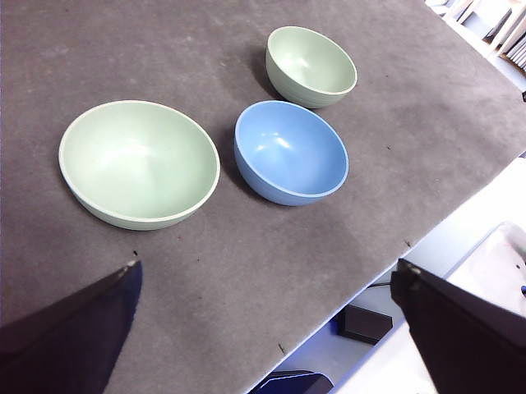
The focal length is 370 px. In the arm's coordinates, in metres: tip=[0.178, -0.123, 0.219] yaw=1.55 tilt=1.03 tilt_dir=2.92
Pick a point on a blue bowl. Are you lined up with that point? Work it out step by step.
Blue bowl: pixel (291, 155)
Going straight down, the gripper lands at: (183, 385)
Error right in the picture ≈ 0.099 m
Error up in the picture ≈ 0.271 m
Picture right, in the arm's axes = (cos(yaw), sin(yaw)) = (cos(1.55), sin(1.55)) = (0.021, 1.000)
Picture up, in the arm's axes = (-sin(yaw), cos(yaw)) = (-1.000, 0.021)
Move = error right · picture right + error up · picture up = 0.099 · (0.021, 1.000) + 0.271 · (-1.000, 0.021) = (-0.269, 0.105) m
New position = tip + move = (0.178, -0.123) + (-0.269, 0.105) = (-0.091, -0.018) m
Length of the move = √((-0.269)² + 0.105²) = 0.289 m
Lined up (within 0.02 m)? 0.289 ≥ 0.02, so no
